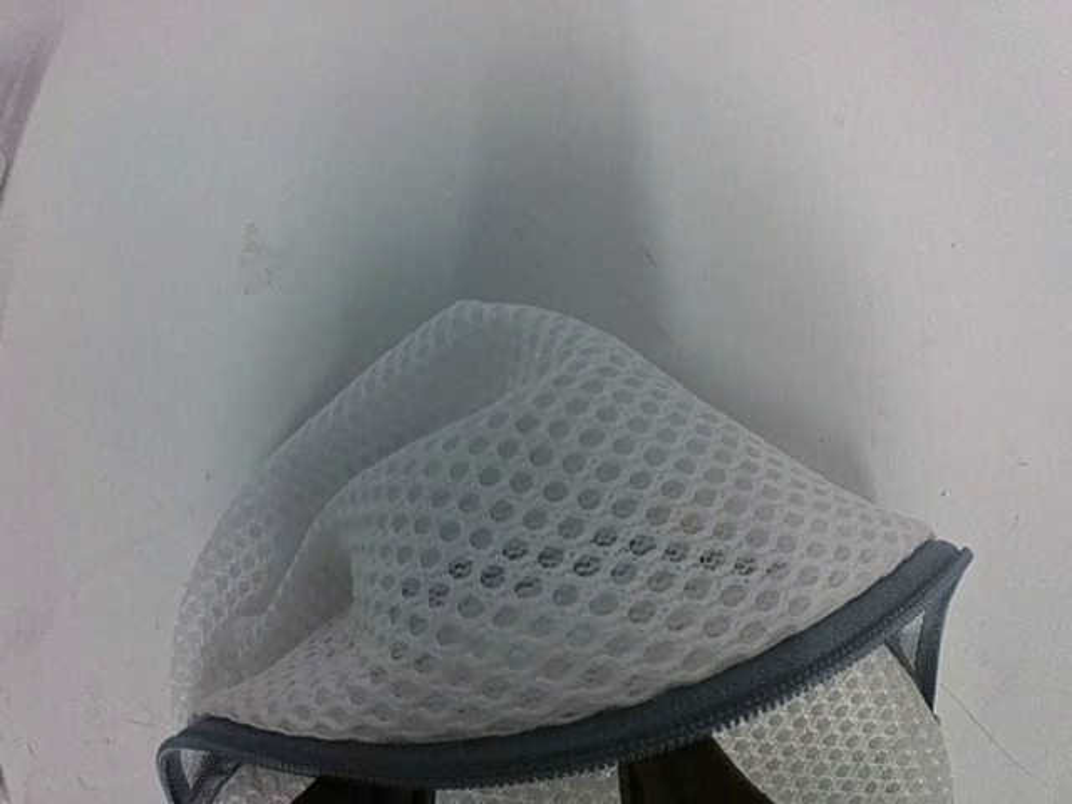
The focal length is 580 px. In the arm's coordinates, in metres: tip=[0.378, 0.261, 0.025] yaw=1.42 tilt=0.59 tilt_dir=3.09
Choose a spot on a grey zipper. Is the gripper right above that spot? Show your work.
Grey zipper: at (682, 716)
Spot straight below the gripper: (527, 690)
Offset right in the picture ≈ 0.021 m
Offset up in the picture ≈ 0.010 m (as if seen from straight overhead; perspective puts the point's pixel below the landing spot)
Picture right, in the arm's axes = (cos(yaw), sin(yaw)) = (cos(1.42), sin(1.42)) = (0.150, 0.989)
Picture up, in the arm's axes = (-sin(yaw), cos(yaw)) = (-0.989, 0.150)
Move = offset right · picture right + offset up · picture up = 0.021 · (0.150, 0.989) + 0.010 · (-0.989, 0.150) = (-0.007, 0.022) m
Goal = tip + move = (0.378, 0.261) + (-0.007, 0.022) = (0.371, 0.283) m
Distance to move = √((-0.007)² + 0.022²) = 0.023 m
Lined up (within 0.02 m)? 0.023 ≥ 0.02, so no
